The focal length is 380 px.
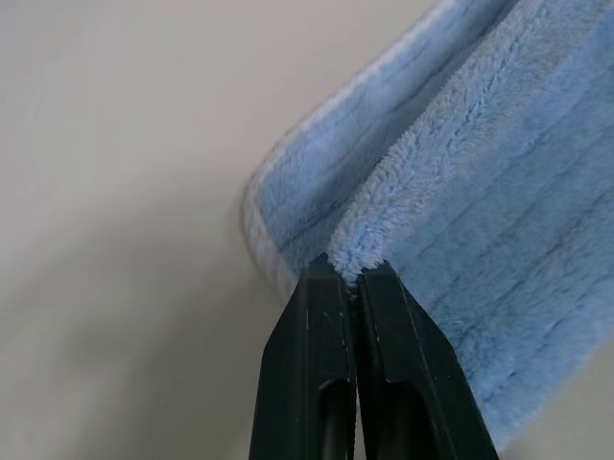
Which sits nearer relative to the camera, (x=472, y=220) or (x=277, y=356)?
(x=277, y=356)

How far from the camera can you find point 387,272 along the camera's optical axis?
7.9cm

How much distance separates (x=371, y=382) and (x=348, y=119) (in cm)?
9.8

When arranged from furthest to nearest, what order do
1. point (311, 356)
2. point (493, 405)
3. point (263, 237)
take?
1. point (263, 237)
2. point (493, 405)
3. point (311, 356)

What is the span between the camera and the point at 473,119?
0.105 meters

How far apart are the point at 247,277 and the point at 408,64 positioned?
97mm

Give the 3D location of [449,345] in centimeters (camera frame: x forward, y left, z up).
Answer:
(6.5, -2.5, -2.0)

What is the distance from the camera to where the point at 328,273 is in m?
0.079

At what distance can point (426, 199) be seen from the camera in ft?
0.321

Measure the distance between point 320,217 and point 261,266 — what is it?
0.025m

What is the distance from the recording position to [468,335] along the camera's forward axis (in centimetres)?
9.4

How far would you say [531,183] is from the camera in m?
0.110

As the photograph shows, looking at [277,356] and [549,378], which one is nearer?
[277,356]

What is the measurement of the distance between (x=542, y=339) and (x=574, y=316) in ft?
0.035

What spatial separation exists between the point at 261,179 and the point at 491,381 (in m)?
0.091

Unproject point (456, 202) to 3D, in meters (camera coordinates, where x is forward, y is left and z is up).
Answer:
(0.103, -0.041, 0.008)

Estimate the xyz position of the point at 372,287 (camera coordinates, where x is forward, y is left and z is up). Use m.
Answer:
(0.075, -0.013, -0.011)

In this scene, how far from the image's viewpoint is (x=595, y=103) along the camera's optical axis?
0.373 ft

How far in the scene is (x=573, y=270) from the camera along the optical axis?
9.9cm

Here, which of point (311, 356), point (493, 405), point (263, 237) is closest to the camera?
point (311, 356)

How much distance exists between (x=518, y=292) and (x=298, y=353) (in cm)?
6.6

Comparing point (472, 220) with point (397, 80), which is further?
point (397, 80)

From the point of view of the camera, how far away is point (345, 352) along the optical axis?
0.207 ft
